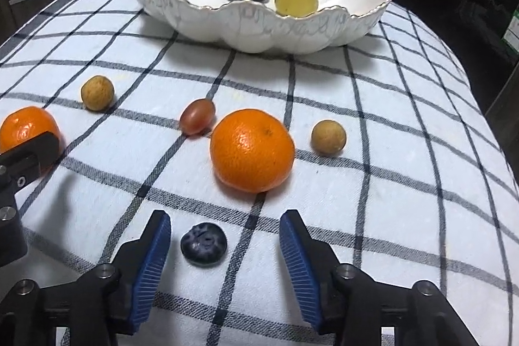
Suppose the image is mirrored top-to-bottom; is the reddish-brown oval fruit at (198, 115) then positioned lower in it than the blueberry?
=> Yes.
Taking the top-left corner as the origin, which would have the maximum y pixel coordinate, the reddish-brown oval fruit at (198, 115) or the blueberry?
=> The blueberry.
